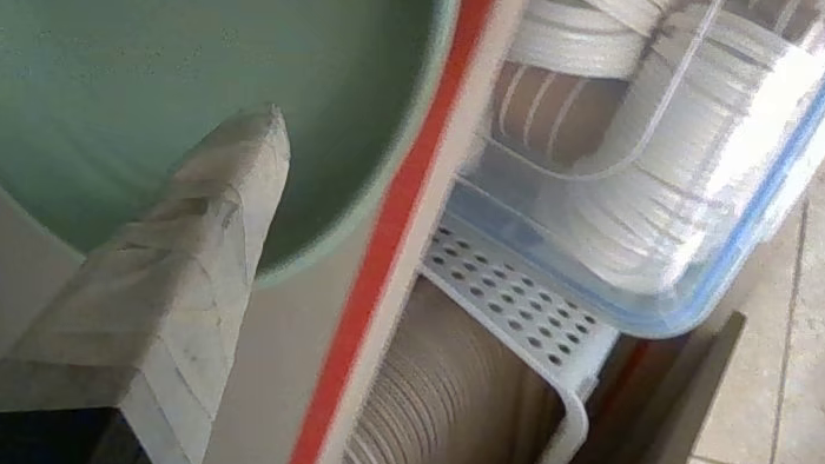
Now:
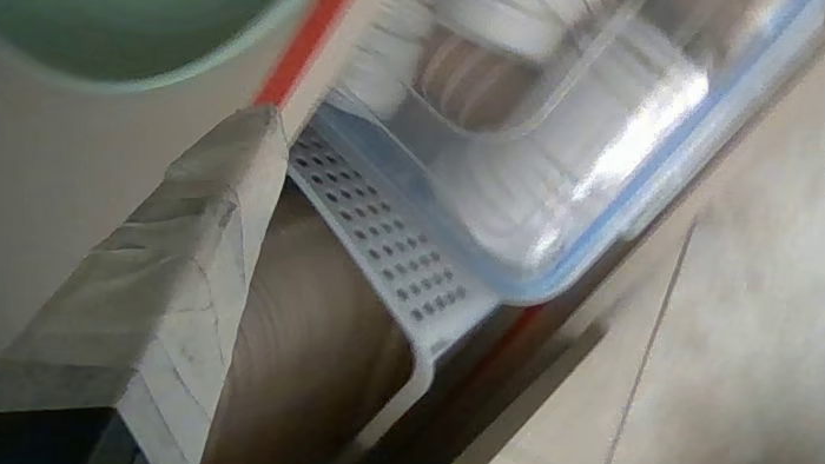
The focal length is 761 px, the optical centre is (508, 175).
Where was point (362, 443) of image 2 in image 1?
out of view
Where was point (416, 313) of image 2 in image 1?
[553, 358]
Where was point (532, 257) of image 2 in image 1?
[667, 285]
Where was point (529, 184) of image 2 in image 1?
[646, 213]
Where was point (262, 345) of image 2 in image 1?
[411, 433]
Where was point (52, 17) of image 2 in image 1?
[131, 214]
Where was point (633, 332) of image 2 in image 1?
[770, 307]
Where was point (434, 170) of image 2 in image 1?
[534, 216]
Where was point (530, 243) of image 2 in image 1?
[662, 271]
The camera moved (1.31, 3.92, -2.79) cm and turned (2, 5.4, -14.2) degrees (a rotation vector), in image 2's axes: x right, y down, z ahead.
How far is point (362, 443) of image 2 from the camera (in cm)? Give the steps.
Match in image 1: out of view, so can't triangulate
Depth by eye ≈ 50.5 cm
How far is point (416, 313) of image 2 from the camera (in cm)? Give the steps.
Match in image 1: (553, 358)
Lens distortion: small
Corrected for the turn = (553, 358) rotated by (-2, -5.4, 14.2) degrees = (432, 383)
Shift in y = 383 - 313 = 70 px
Pixels from centre = 383 - 175 = 208 px
Depth = (focal length × move down - pixels from centre × move ahead) / shift = (761 × 3.92 - 208 × (-2.79)) / 70 = (2983.12 - (-580.32)) / 70 = 3563.44 / 70 = 50.9 cm
